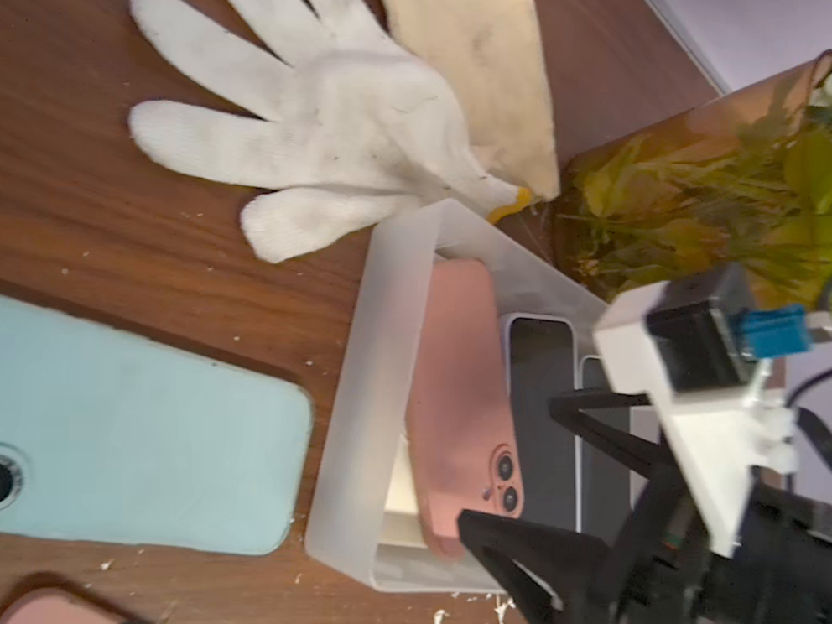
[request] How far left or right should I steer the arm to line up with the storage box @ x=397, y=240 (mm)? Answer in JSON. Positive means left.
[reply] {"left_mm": 10}
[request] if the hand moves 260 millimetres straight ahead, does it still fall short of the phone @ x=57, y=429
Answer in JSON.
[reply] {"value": false}
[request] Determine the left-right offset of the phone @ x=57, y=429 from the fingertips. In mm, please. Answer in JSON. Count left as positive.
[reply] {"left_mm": 135}
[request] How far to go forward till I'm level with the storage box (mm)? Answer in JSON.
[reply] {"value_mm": 221}
